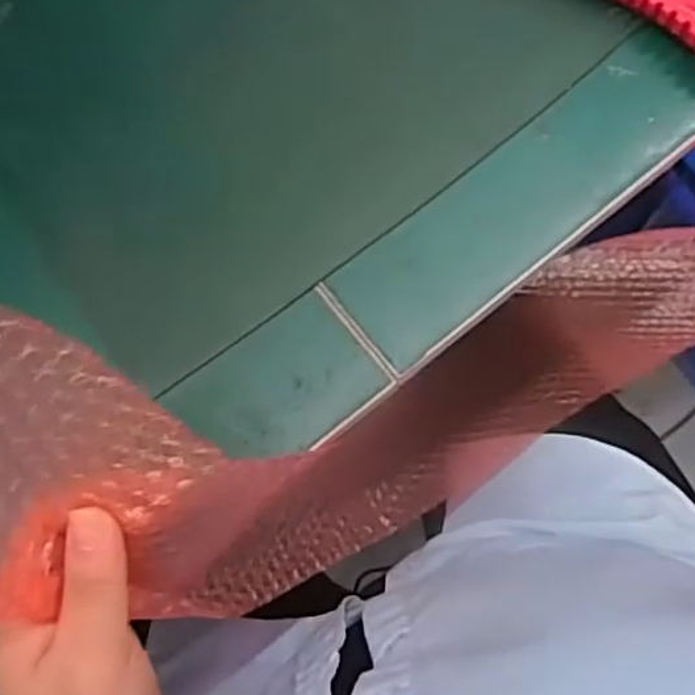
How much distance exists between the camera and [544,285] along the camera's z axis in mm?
680

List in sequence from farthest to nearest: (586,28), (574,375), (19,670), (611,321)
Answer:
(611,321) > (574,375) > (586,28) > (19,670)

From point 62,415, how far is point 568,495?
1.239 feet

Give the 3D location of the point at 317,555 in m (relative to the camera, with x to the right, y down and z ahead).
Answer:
(-0.016, 0.113, 0.438)

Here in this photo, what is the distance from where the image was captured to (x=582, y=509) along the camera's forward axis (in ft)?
1.760

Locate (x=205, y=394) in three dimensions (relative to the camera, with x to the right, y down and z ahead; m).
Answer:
(-0.061, 0.021, 0.354)

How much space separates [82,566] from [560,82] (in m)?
0.284

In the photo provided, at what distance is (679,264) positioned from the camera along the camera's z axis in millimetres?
693

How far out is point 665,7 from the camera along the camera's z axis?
0.354 metres

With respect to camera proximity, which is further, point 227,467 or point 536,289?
point 536,289

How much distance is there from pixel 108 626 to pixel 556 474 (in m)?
0.352

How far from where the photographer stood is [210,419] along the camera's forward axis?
348 mm

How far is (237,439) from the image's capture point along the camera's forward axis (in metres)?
0.347

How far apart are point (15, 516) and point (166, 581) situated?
88 millimetres

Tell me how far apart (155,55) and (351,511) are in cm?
26.3

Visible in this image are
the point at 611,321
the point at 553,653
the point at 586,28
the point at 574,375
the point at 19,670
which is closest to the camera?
the point at 553,653

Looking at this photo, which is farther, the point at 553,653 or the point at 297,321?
the point at 297,321

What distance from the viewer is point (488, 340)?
2.144 feet

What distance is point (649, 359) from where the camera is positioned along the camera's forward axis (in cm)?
64.2

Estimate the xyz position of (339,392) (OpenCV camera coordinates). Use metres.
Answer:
(-0.004, 0.021, 0.369)

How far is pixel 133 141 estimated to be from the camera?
1.292ft

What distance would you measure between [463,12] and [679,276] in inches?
15.36
